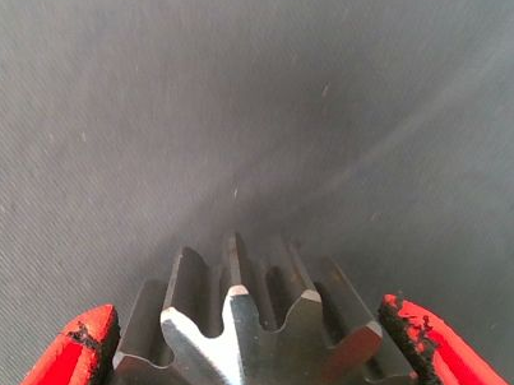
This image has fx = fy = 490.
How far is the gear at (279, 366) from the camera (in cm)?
7.4
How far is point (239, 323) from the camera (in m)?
0.070
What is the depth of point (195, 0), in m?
0.117
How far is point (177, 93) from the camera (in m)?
0.124
